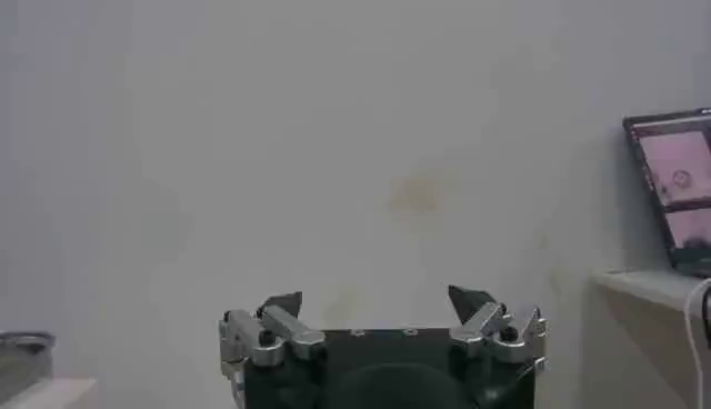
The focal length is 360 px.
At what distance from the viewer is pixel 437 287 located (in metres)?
0.61

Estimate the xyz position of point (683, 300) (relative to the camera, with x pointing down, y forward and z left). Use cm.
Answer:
(11.0, 43.5, -39.6)

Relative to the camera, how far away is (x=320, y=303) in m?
0.61

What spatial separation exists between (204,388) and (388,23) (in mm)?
686

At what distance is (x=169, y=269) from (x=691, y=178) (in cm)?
88.2

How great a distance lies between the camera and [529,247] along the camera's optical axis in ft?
2.03

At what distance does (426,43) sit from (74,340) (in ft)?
2.53

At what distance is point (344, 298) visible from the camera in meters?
0.61

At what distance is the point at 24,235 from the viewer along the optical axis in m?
0.59

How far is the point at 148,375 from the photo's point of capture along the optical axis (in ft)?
1.96

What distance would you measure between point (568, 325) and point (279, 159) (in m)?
0.57

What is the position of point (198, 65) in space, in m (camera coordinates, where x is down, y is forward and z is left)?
(-0.242, 0.603, 0.268)

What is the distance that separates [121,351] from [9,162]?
364 mm

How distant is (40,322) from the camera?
596mm

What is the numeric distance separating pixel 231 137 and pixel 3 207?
394mm

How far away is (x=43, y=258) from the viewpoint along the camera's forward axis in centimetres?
59.6

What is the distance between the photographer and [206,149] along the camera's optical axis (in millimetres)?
602

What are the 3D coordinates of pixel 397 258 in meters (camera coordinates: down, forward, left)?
(0.082, 0.610, -0.065)
